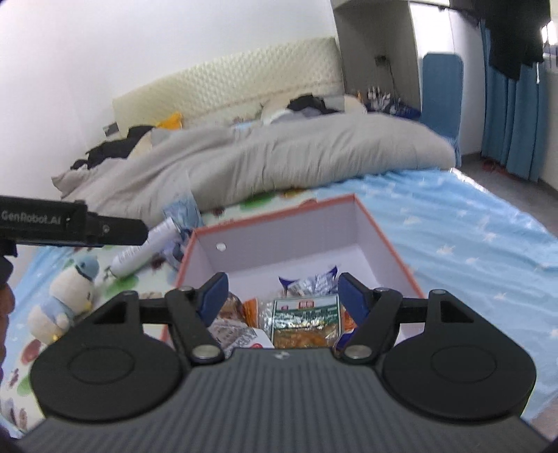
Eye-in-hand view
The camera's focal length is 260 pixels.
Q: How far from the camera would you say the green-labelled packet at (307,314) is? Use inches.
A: Roughly 13.4 inches from the viewpoint.
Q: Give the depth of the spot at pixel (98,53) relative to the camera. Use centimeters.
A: Roughly 138.8 centimeters from the viewpoint.
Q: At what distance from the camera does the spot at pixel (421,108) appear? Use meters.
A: 1.464 meters from the camera.
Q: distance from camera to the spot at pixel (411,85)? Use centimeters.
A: Close to 146.9 centimeters.
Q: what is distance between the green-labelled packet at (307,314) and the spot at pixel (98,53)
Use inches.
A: Looks like 93.2 inches.
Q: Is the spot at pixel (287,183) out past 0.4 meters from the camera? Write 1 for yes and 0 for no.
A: 1
